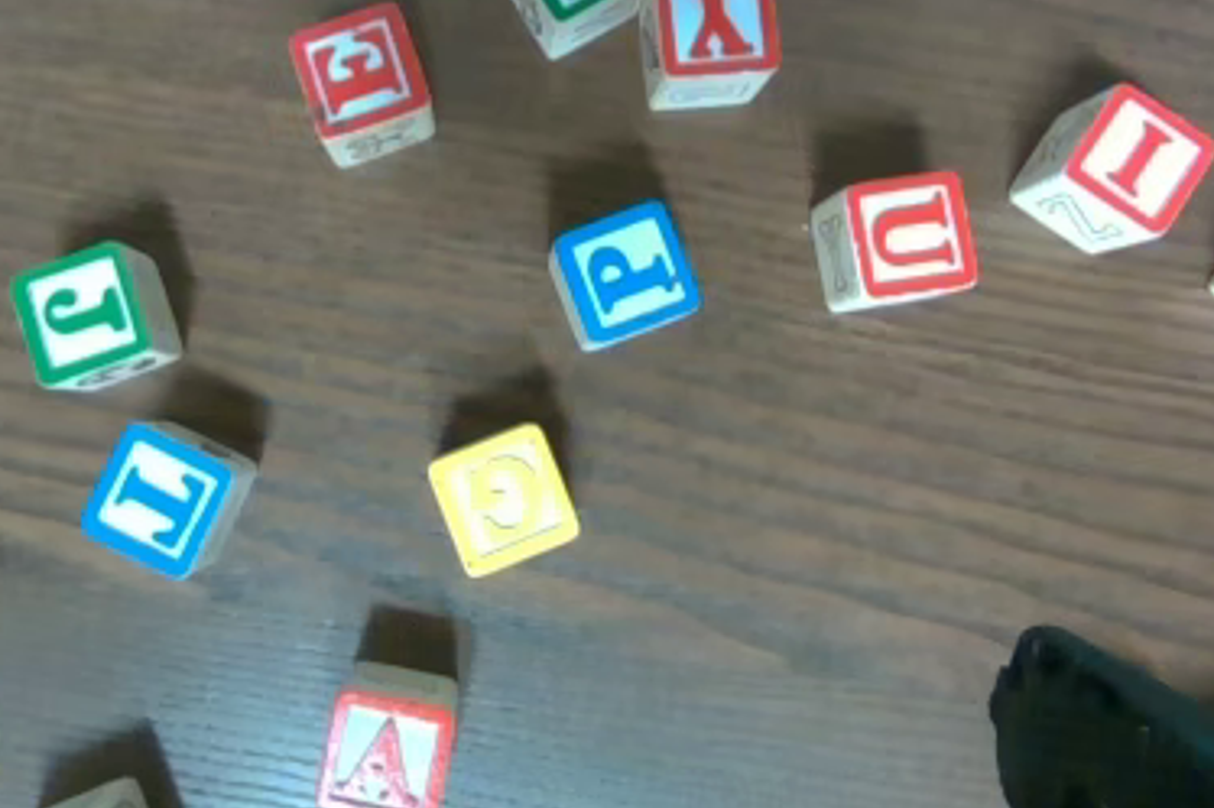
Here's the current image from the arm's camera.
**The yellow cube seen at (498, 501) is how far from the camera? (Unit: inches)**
roughly 10.3 in

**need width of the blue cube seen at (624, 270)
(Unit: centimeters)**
roughly 3.4 cm

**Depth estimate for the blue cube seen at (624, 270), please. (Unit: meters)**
roughly 0.266 m

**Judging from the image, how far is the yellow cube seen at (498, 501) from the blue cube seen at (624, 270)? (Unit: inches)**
roughly 2.6 in

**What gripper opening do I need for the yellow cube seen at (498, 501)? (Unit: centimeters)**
roughly 3.1 cm

